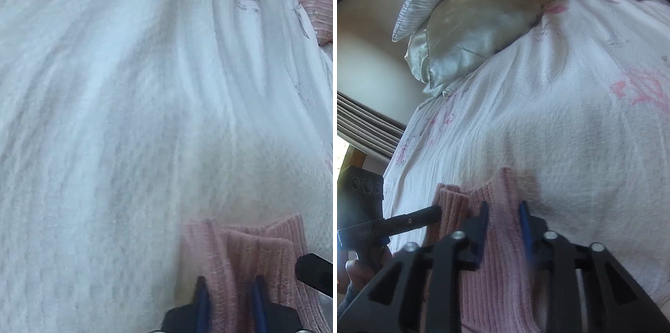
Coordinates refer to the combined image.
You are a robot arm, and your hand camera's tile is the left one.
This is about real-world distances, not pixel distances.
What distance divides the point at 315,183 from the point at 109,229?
0.665 ft

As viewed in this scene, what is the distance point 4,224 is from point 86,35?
106 mm

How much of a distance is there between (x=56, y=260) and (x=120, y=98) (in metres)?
0.08

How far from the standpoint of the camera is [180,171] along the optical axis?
0.482 feet

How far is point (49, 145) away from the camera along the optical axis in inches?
4.45

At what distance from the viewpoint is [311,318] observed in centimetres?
14.7

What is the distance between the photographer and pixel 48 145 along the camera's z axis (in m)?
0.11

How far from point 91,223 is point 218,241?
5.5cm

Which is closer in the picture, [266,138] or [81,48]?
[81,48]

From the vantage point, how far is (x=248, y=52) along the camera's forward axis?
0.28 metres

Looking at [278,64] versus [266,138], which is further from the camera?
[278,64]

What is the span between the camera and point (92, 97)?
0.13m

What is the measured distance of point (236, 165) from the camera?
0.569 ft

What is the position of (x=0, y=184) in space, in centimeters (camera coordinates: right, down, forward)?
(-6.5, 0.4, 9.7)

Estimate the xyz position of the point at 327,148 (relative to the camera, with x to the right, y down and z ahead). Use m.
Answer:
(0.198, -0.028, 0.312)

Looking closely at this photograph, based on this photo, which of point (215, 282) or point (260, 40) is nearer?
point (215, 282)

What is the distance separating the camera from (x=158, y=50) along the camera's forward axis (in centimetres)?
16.9

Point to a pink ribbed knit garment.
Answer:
(244,248)
